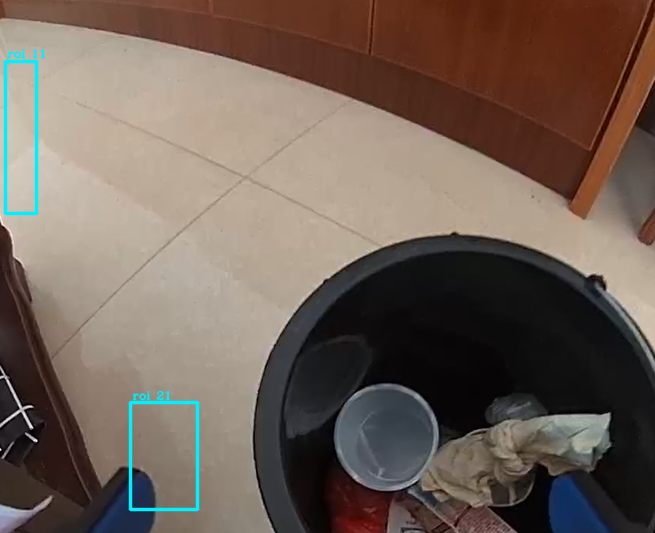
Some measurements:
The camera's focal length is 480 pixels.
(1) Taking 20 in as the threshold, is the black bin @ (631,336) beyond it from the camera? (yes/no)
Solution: No.
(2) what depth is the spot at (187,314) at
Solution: Looking through the camera, the spot at (187,314) is about 21.6 in away.
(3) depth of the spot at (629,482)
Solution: The estimated depth of the spot at (629,482) from the camera is 8.9 in.
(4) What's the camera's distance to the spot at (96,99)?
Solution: From the lens, the spot at (96,99) is about 35.1 in away.
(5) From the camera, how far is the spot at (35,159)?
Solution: The distance from the camera to the spot at (35,159) is 30.3 in.
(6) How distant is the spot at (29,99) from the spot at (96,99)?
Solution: A straight line from the spot at (96,99) to the spot at (29,99) would be 9.3 in long.
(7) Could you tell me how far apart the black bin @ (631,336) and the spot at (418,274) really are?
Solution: The estimated distance from the spot at (418,274) to the black bin @ (631,336) is 5.7 in.
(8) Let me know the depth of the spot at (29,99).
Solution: The spot at (29,99) is at a depth of 36.9 in.
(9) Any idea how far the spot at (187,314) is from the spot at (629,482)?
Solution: As the crow flies, the spot at (187,314) to the spot at (629,482) is 19.2 in.
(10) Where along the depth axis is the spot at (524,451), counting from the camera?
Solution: The estimated depth of the spot at (524,451) from the camera is 11.9 in.
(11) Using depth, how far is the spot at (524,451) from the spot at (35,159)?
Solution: A straight line from the spot at (524,451) to the spot at (35,159) would be 35.9 in long.
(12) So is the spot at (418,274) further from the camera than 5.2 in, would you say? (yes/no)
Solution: Yes.
